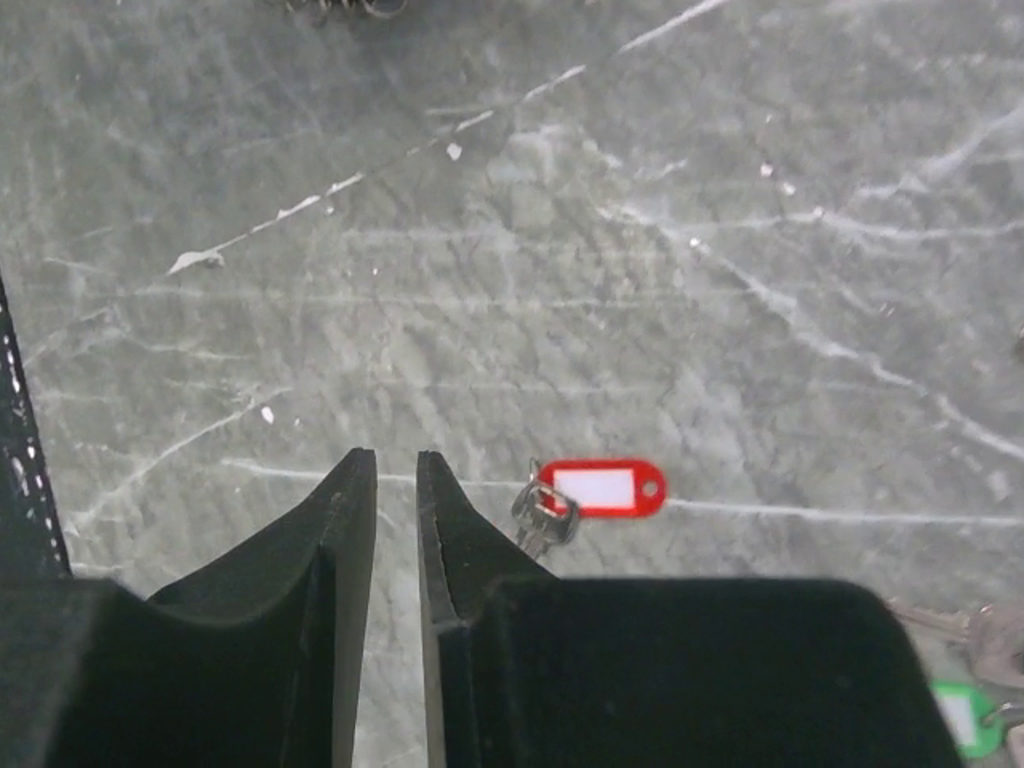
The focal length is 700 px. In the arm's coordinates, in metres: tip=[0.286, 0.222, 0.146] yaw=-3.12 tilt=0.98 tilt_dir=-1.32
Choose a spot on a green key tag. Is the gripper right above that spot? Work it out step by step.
Green key tag: pixel (964, 704)
Where the gripper would land: (519, 451)
Error right in the picture ≈ 0.147 m
Error up in the picture ≈ -0.082 m
Picture right, in the arm's axes = (cos(yaw), sin(yaw)) = (cos(-3.12), sin(-3.12)) = (-1.000, -0.022)
Picture up, in the arm's axes = (-sin(yaw), cos(yaw)) = (0.022, -1.000)
Move = error right × picture right + error up × picture up = 0.147 × (-1.000, -0.022) + (-0.082) × (0.022, -1.000) = (-0.149, 0.079) m
New position = tip + move = (0.286, 0.222) + (-0.149, 0.079) = (0.137, 0.301) m
Distance to move = √((-0.149)² + 0.079²) = 0.169 m
Lined up (within 0.02 m)? 0.169 ≥ 0.02, so no
